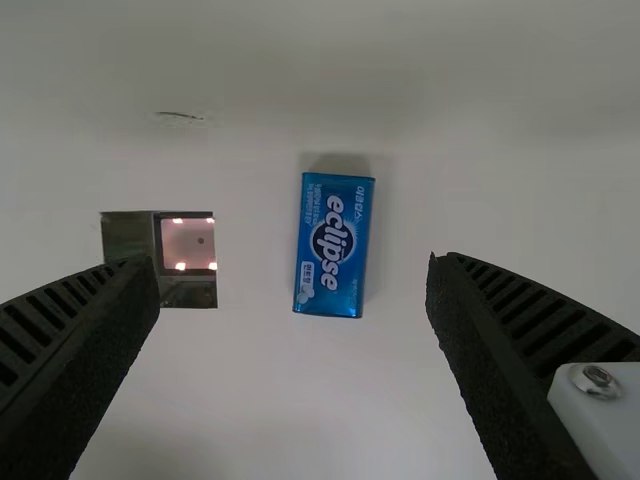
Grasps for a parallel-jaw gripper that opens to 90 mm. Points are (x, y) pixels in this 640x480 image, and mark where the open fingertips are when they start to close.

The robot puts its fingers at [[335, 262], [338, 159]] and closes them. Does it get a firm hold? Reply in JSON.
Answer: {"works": false, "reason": "finger_hits_object"}

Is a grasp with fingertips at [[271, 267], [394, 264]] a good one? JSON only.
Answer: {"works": true}

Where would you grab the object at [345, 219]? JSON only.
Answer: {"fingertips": [[281, 238], [386, 247]]}

